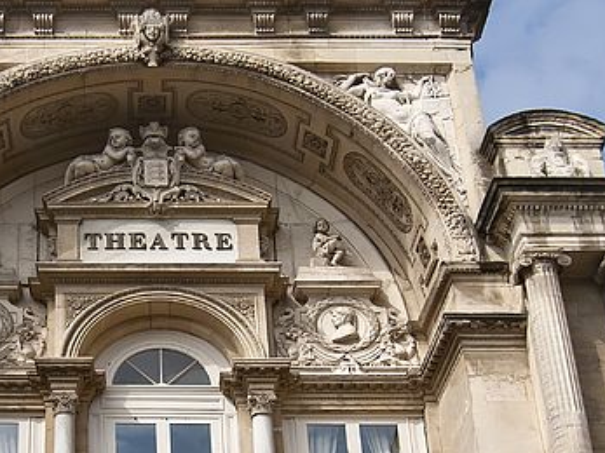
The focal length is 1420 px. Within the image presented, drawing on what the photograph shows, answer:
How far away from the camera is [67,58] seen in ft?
70.2

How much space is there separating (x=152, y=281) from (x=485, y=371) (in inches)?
206

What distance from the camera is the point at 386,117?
2130 cm

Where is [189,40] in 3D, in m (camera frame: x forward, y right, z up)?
(21.90, -1.74, 2.85)

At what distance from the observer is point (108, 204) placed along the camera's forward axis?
2170cm

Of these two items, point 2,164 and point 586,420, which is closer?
point 586,420

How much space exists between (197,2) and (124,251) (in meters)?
4.03

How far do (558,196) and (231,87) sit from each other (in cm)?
552

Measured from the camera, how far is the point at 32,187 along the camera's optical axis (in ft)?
74.1

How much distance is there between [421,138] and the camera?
21070mm

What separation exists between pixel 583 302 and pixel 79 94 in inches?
323

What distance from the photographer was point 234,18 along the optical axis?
22.2 meters

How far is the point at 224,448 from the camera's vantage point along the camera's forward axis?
2017 cm

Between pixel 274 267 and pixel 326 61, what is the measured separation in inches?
130

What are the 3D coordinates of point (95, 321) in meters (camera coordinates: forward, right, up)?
(20.53, -3.01, -1.38)

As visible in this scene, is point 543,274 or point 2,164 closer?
point 543,274

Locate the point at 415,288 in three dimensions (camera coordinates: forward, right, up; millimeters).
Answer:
(21489, 1696, -930)

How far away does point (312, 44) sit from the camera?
72.4 feet

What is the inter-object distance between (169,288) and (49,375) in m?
2.28

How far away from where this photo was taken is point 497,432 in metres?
18.2

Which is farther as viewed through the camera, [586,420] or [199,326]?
[199,326]
